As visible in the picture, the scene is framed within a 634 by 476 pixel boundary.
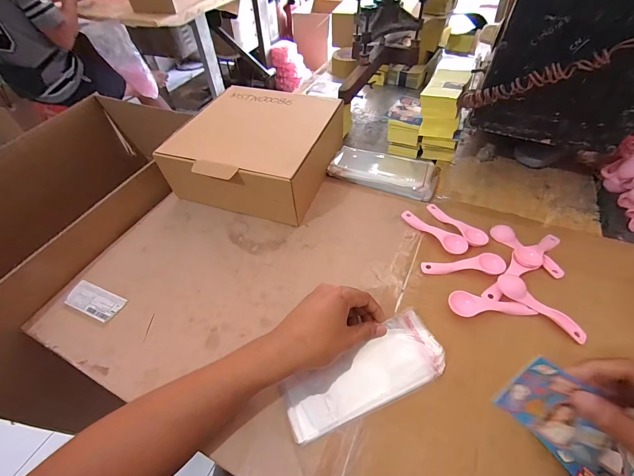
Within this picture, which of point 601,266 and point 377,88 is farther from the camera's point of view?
point 377,88

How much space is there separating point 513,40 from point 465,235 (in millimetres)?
269

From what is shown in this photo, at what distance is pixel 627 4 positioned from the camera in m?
0.332

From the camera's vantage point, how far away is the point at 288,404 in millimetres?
339

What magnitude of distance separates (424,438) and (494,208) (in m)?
0.389

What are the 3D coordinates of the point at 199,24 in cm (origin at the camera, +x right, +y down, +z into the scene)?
(-74.4, -135.7, 191.6)

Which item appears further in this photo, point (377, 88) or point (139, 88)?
point (139, 88)

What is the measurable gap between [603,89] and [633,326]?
1.000 ft

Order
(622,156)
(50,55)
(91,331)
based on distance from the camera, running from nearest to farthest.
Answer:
(91,331), (622,156), (50,55)

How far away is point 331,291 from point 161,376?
9.45 inches

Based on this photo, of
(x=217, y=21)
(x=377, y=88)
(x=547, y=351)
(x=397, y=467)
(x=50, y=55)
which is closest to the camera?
(x=397, y=467)

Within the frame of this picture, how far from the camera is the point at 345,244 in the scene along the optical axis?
1.589 feet

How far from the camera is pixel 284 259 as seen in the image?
0.467 metres

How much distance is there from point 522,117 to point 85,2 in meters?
2.202

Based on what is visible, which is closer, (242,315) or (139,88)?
(242,315)

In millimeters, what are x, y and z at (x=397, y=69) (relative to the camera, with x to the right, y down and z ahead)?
(224, -470, 840)

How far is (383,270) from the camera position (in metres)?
0.448

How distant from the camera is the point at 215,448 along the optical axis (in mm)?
318

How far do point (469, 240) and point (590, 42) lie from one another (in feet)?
0.909

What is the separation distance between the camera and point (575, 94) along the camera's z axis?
0.414 metres

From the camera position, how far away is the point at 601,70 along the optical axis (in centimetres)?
38.8

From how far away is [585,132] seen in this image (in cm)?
43.3

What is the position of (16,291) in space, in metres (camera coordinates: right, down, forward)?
(-0.421, 0.075, 0.423)
